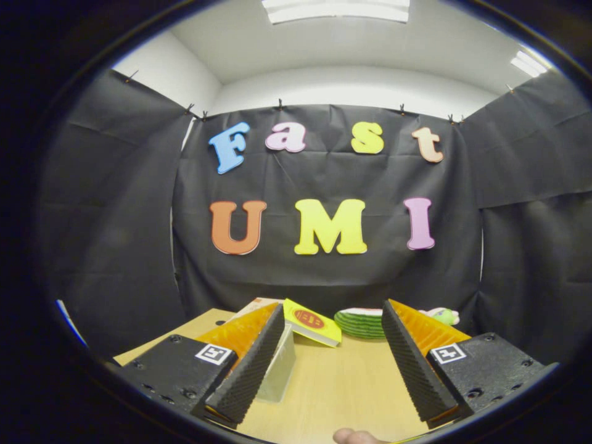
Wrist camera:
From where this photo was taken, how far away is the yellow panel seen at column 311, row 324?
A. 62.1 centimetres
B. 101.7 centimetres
A
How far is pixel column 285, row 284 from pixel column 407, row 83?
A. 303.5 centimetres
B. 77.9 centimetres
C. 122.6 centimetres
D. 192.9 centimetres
D
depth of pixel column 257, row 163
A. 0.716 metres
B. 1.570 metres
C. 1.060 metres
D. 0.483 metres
C
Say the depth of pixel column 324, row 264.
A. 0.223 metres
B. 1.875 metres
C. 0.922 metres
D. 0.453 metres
C
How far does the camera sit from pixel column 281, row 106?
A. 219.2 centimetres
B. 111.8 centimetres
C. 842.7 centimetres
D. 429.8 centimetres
B
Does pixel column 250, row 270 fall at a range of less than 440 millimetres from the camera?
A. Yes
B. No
B
